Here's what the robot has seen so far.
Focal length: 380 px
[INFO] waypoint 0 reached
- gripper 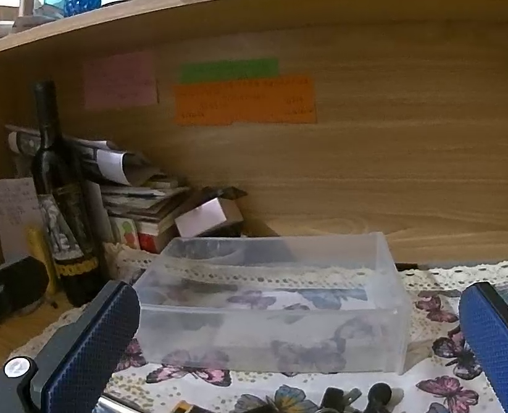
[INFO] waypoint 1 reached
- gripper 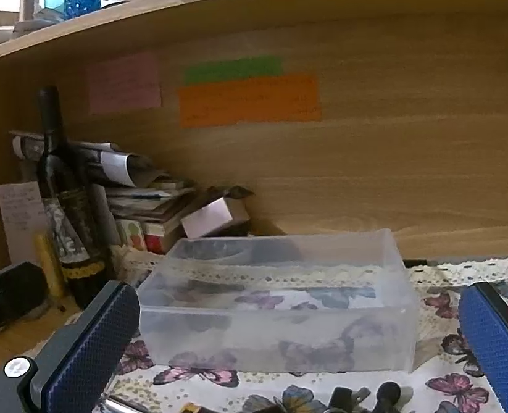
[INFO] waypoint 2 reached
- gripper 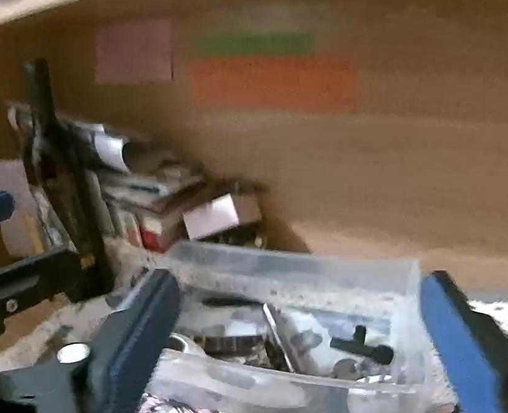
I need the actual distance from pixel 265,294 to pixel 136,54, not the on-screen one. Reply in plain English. That's roughly 35.7cm.
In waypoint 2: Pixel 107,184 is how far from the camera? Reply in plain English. Approximately 43.3cm.
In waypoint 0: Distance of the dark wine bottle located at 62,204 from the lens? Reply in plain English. The depth is 42.2cm.
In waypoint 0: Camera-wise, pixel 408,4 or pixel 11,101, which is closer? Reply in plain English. Pretty sure it's pixel 408,4.
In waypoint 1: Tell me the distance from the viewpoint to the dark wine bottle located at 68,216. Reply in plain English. It's about 42.7cm away.
